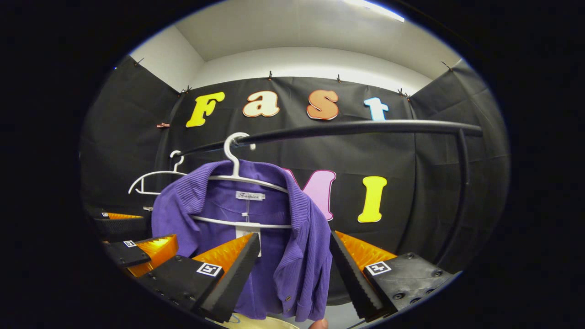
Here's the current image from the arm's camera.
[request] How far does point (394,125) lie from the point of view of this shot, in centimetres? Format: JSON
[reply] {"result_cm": 13.3}
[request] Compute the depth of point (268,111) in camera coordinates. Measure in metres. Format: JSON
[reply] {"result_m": 0.822}
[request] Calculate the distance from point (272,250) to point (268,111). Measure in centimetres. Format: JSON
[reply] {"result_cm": 82.7}
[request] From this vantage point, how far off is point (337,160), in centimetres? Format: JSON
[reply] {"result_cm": 74.8}
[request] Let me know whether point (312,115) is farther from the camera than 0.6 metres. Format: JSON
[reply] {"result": true}
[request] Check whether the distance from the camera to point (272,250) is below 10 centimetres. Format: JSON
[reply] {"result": false}
